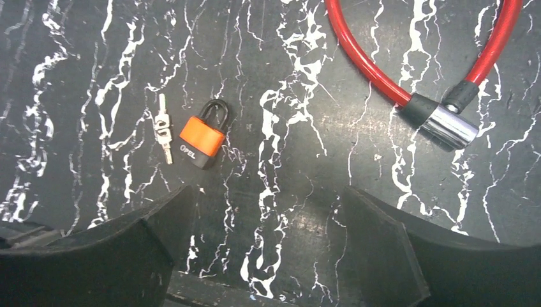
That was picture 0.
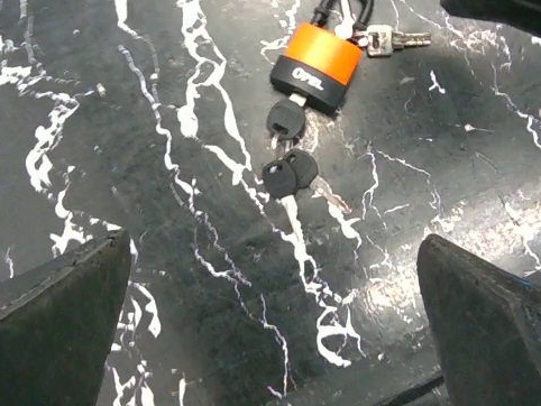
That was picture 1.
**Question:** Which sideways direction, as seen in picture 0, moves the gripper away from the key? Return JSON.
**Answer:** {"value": "right"}

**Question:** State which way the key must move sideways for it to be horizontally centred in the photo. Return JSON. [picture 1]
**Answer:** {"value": "left"}

